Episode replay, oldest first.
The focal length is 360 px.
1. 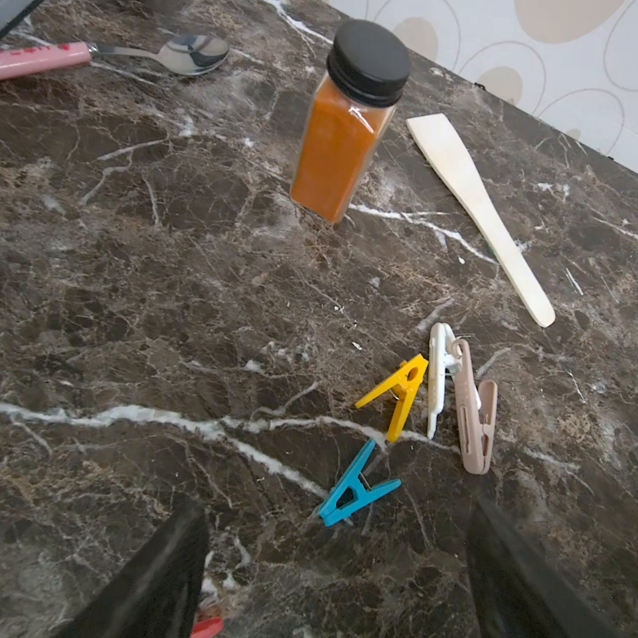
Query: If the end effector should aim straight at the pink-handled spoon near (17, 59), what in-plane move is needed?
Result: 7.9 in left; 4.8 in up
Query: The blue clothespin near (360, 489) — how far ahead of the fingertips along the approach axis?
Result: 3.0 in
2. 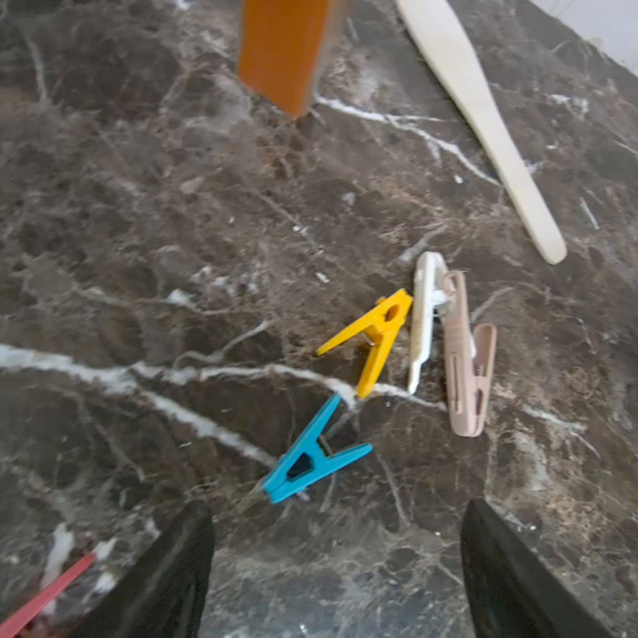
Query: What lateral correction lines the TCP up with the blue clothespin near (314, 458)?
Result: 0.3 in left
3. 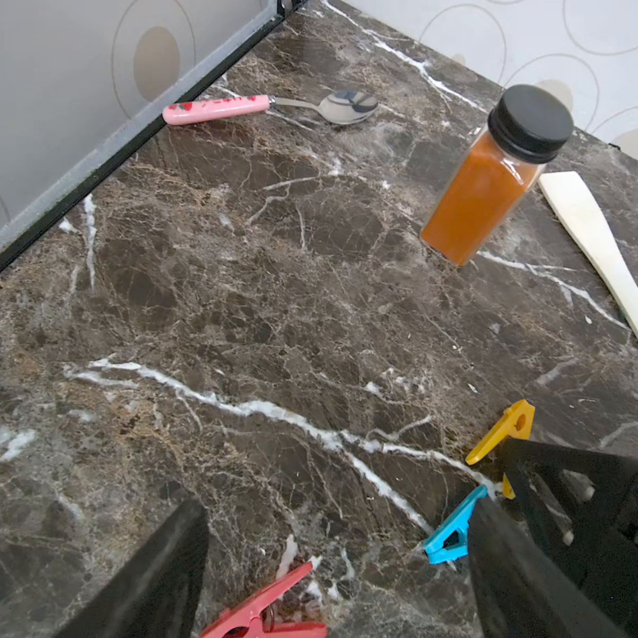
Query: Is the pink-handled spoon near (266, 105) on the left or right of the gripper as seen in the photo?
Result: left
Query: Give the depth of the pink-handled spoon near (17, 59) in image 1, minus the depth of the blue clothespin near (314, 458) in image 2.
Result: 2.8 in
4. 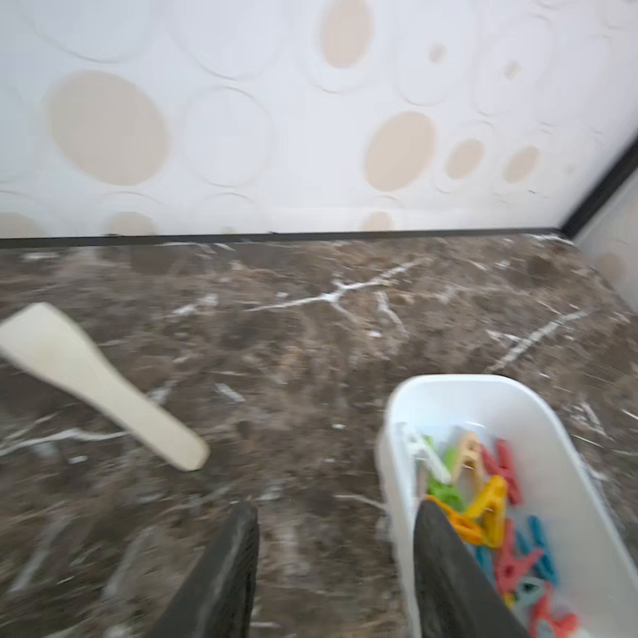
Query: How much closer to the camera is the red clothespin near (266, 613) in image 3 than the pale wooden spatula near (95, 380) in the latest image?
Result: 5.1 in
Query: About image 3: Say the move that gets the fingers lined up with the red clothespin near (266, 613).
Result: 1.3 in left; 4.3 in down
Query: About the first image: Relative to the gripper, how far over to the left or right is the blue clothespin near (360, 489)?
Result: 0.5 in right
